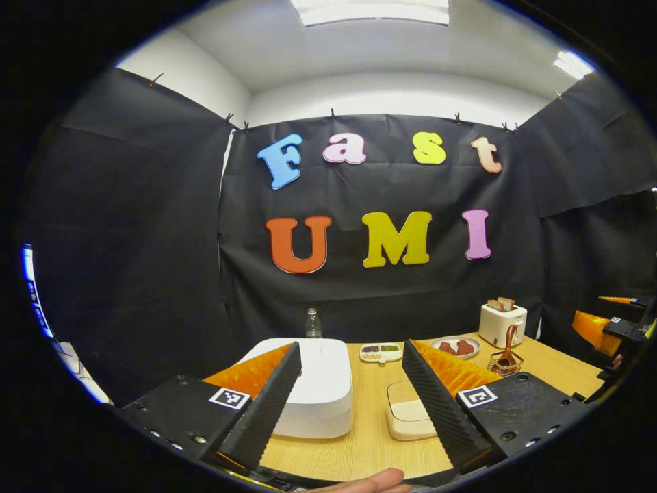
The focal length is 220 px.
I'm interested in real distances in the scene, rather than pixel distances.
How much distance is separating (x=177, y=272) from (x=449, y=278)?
3.989 feet

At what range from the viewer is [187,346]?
70.8 centimetres

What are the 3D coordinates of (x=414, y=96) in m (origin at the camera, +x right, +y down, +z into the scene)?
(0.497, -1.104, 0.998)

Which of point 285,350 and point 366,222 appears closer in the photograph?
point 285,350

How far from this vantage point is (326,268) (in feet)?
3.18

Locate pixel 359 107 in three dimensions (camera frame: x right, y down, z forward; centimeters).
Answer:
(14.6, -92.4, 103.0)

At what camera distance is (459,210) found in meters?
0.91

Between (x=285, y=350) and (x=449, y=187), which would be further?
(x=449, y=187)

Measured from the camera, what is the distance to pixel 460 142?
0.91m

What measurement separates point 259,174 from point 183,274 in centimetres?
65.3

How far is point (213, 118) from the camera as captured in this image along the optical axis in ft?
2.80

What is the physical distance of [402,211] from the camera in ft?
3.09

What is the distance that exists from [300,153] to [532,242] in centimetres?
129.0

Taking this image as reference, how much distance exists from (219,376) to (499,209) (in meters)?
1.22

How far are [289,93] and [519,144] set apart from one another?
5.410ft

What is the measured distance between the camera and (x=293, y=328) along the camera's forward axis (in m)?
0.97

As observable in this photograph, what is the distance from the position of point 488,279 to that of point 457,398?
1.09 meters

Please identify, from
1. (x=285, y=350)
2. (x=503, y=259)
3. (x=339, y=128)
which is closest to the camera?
(x=285, y=350)

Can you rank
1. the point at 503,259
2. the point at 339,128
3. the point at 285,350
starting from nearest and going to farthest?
1. the point at 285,350
2. the point at 503,259
3. the point at 339,128

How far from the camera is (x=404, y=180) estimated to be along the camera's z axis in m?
0.94

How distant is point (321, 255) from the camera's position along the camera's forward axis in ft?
3.21

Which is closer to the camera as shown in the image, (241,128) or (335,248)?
(335,248)

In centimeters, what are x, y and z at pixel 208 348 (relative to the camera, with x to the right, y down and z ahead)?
(-58.3, 52.7, 80.2)
